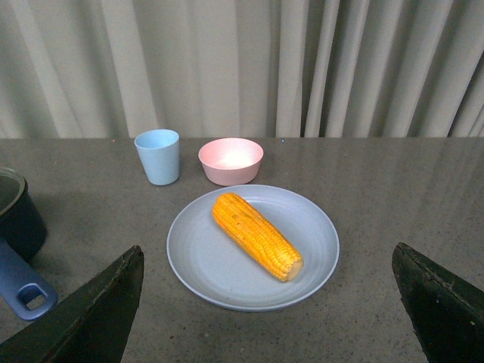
- The corn — how wide is it in reality? Tell me briefly.
- Roughly 48 millimeters.
- The corn at x=246, y=226 is how far from the plate at x=207, y=261? Tell me briefly.
- Estimated: 68 millimeters.
